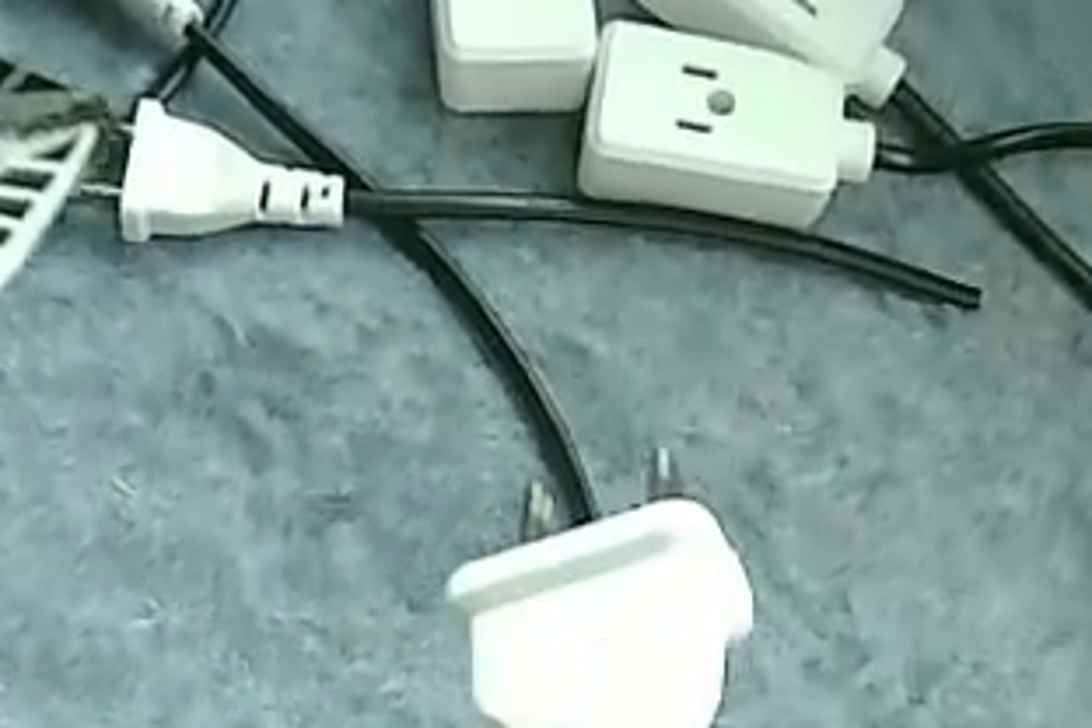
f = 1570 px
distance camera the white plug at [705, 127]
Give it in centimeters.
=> Looks like 30.0cm.
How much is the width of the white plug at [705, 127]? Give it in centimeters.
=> 3.2cm
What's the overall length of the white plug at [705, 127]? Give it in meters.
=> 0.057m end to end.
